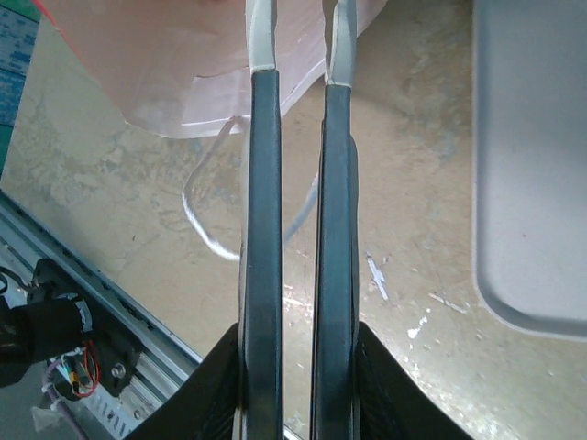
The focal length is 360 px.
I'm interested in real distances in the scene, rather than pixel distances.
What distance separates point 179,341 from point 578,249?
33.6 centimetres

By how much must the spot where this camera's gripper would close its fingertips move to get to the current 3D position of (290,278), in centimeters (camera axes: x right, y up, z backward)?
(-0.4, -1.7, -20.3)

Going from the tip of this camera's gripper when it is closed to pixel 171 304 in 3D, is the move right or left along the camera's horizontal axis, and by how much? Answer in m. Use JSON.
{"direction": "left", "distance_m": 0.123}

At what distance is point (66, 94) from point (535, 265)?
1.703 feet

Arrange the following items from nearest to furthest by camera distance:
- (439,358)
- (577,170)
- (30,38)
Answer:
(577,170)
(439,358)
(30,38)

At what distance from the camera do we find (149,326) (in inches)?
14.83

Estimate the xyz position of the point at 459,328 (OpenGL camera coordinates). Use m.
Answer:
(0.112, -0.075, -0.240)

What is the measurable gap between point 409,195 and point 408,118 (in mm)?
55

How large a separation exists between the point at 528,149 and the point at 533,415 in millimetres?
165

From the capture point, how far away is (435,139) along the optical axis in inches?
9.79

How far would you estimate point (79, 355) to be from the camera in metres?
0.405

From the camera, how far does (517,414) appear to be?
0.738ft

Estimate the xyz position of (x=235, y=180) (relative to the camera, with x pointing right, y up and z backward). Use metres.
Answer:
(-0.053, 0.034, -0.326)

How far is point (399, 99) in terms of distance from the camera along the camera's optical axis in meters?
0.260

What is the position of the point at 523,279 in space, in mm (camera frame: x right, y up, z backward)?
(143, -38, -222)

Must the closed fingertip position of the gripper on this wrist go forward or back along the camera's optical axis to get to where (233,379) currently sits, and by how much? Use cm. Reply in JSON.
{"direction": "back", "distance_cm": 2.2}

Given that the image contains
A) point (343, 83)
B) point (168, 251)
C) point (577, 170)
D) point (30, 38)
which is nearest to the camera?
point (343, 83)

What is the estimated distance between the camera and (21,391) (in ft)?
1.561

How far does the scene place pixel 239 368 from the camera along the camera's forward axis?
0.247ft

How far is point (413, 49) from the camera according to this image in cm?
25.6

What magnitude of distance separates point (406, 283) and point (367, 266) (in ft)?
0.101

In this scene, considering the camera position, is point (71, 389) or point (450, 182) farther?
point (71, 389)

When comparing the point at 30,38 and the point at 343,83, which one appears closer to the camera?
the point at 343,83

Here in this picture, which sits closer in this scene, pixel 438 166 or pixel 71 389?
pixel 438 166

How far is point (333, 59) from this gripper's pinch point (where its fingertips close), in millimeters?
77

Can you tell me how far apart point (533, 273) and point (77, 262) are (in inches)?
18.17

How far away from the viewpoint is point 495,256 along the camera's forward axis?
229mm
